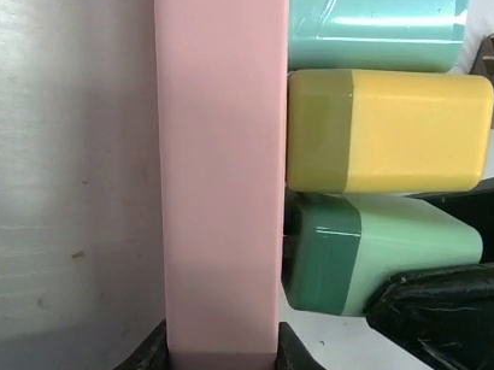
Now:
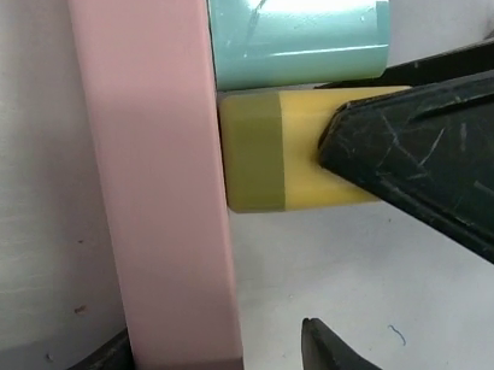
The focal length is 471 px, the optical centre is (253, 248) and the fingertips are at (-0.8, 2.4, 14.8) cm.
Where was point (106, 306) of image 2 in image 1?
[104, 255]
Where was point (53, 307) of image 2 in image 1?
[51, 250]
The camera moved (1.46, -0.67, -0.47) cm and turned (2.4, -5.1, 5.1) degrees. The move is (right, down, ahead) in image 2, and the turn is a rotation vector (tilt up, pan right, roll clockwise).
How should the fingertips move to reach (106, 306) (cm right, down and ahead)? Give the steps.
Match in image 1: (104, 255)
Lens distortion: small
Without the rotation = (104, 255) rotated by (-2.4, 5.1, -5.1) degrees = (151, 285)
Shift in x = 151 - 106 = 45 px
Pixels from centre = 151 - 253 = -102 px
Depth = (focal length · move right - pixels from centre · move ahead) / shift = (471 · 1.46 - (-102) · (-0.47)) / 45 = (687.66 - 47.94) / 45 = 639.72 / 45 = 14.2 cm
Right of the camera = (x - centre x) · depth / focal length = (106 - 253) · 14.2 / 471 = -4.4 cm
Down from the camera = (y - centre y) · depth / focal length = (306 - 248) · 14.2 / 471 = 1.7 cm
Offset = (right, down, depth) - fingertips = (-4.4, 1.7, 14.2) - (-0.8, 2.4, 14.8) = (-3.6, -0.7, -0.6) cm
Between the fingers? maybe
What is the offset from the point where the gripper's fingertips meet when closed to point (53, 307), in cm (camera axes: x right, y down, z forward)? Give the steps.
Match in image 1: (51, 250)
Lens distortion: small
Without the rotation = (51, 250) rotated by (-2.4, 5.1, -5.1) degrees = (100, 285)
Shift in x = 100 - 53 = 47 px
Pixels from centre = 100 - 253 = -153 px
Depth = (focal length · move right - pixels from centre · move ahead) / shift = (471 · 1.46 - (-153) · (-0.47)) / 47 = (687.66 - 71.91) / 47 = 615.75 / 47 = 13.1 cm
Right of the camera = (x - centre x) · depth / focal length = (53 - 253) · 13.1 / 471 = -5.6 cm
Down from the camera = (y - centre y) · depth / focal length = (307 - 248) · 13.1 / 471 = 1.6 cm
Offset = (right, down, depth) - fingertips = (-5.6, 1.6, 13.1) - (-0.8, 2.4, 14.8) = (-4.8, -0.8, -1.7) cm
Between the fingers? maybe
